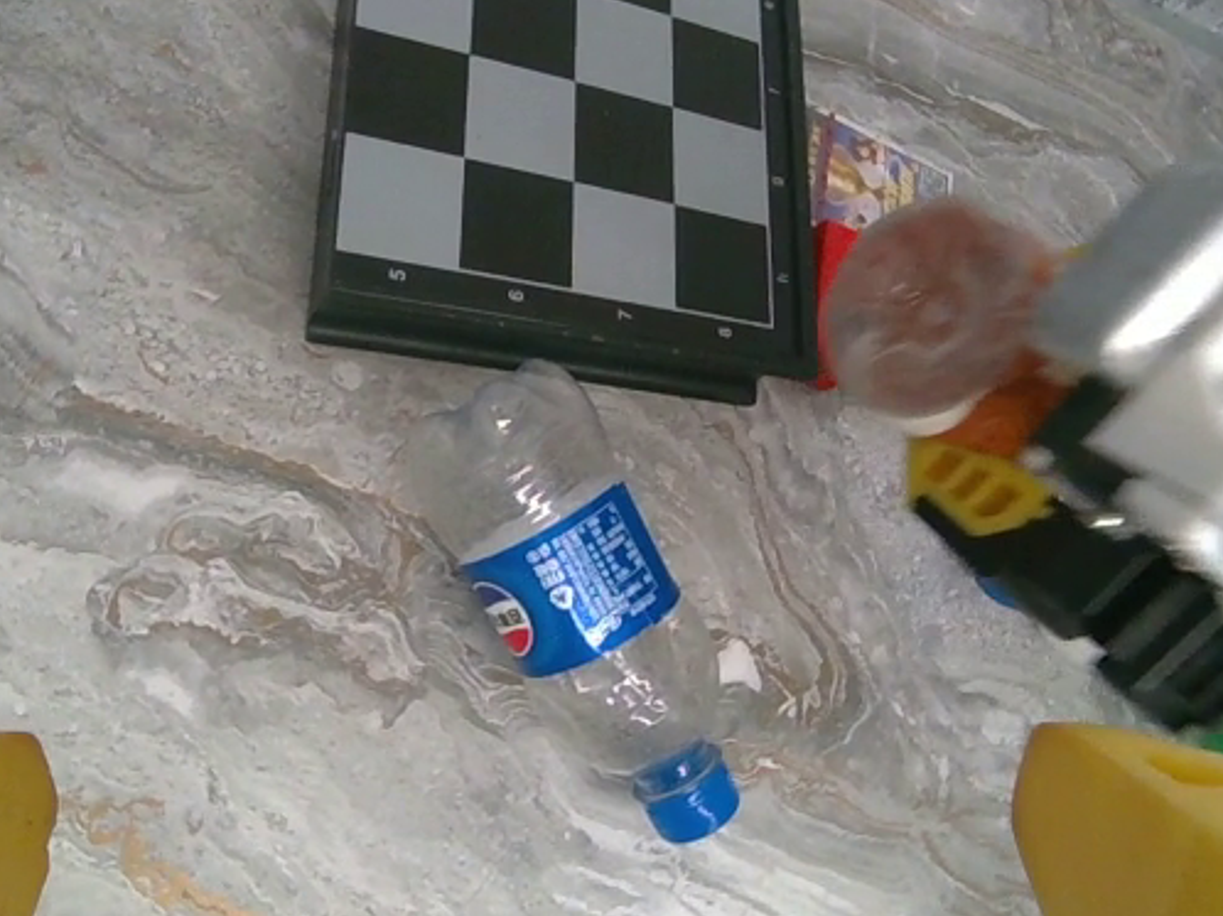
[request] Given a maximum jaw aperture of 100 millimeters, is the blue label too wide to be grasped between the jaws?
(A) Yes
(B) No
[reply] B
[request] With the chessboard at column 566, row 155 as the fixed target, is the blue label moved down or up in the image?
(A) down
(B) up
[reply] B
